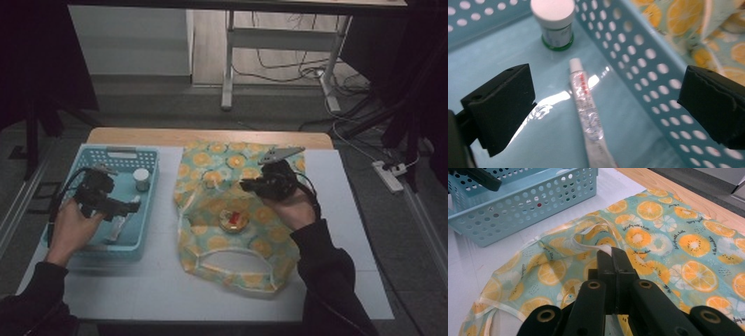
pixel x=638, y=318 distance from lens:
6.7 cm.
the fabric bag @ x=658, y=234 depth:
27.6 cm.
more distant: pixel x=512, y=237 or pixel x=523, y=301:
Pixel x=512, y=237.
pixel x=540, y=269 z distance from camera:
24.8 cm.
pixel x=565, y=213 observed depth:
33.1 cm.
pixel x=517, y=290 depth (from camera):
22.4 cm.
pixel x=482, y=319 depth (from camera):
20.6 cm.
